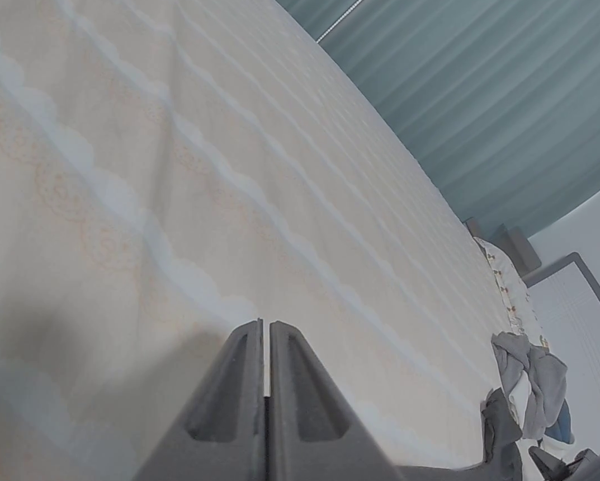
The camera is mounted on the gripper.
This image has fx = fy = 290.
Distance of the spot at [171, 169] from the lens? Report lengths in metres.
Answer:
0.142 metres
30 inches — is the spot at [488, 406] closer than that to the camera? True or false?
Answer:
true
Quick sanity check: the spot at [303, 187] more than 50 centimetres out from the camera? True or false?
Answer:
false
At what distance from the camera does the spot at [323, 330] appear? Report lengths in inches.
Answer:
7.2 inches
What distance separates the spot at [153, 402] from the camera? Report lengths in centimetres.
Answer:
9.2 centimetres
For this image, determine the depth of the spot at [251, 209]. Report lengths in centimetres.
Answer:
18.0 centimetres
